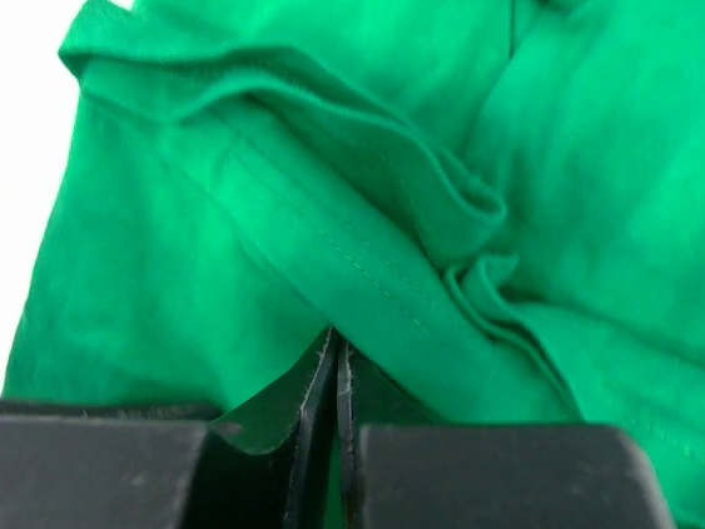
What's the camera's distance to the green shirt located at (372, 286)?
Approx. 0.122 metres
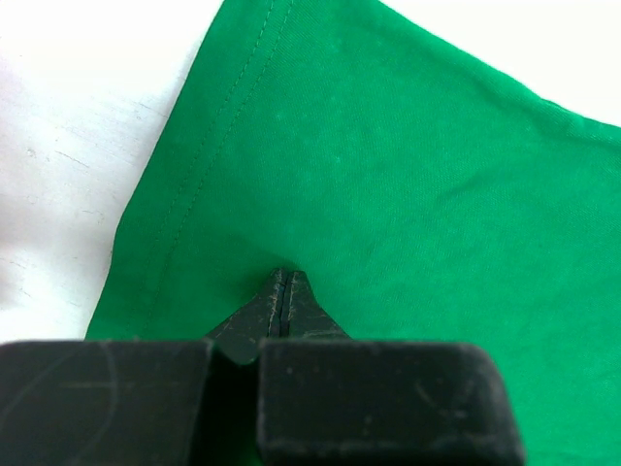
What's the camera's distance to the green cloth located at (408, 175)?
Approx. 0.139 metres
